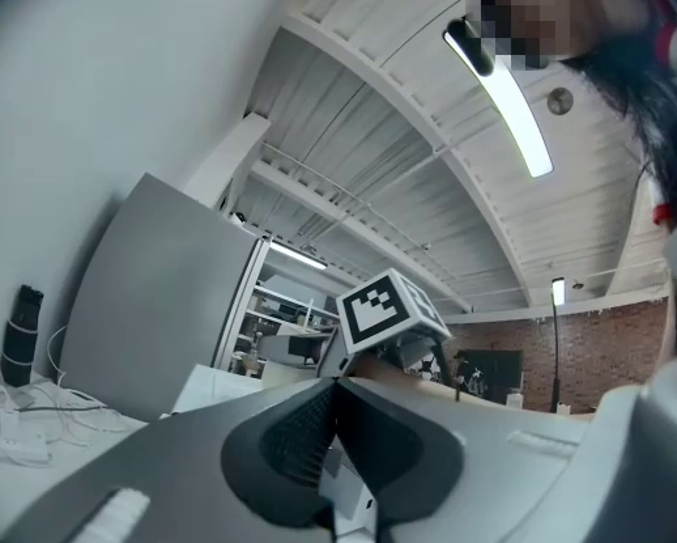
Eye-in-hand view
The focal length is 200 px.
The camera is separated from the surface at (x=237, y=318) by 637 millimeters.
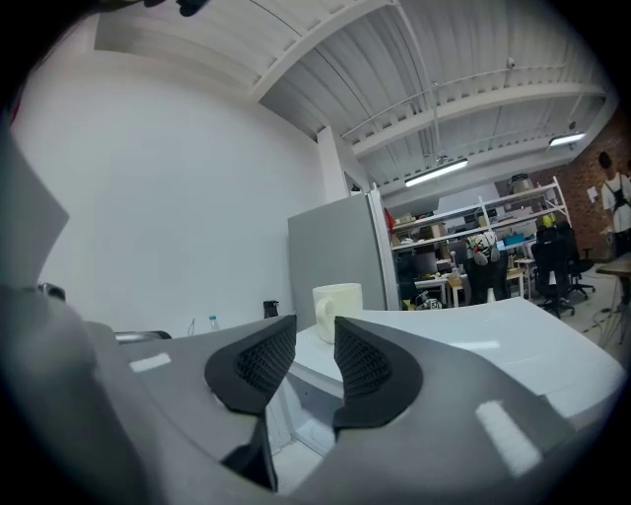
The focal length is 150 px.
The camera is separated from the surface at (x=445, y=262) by 2122 millimeters.
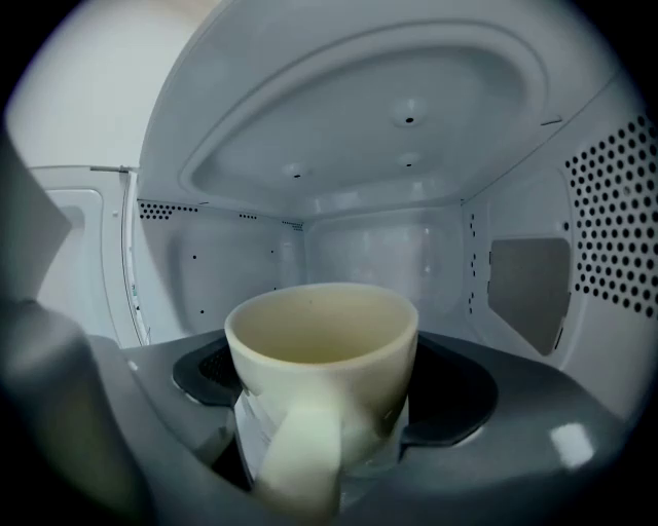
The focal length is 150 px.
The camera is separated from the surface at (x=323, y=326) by 104 millimeters.
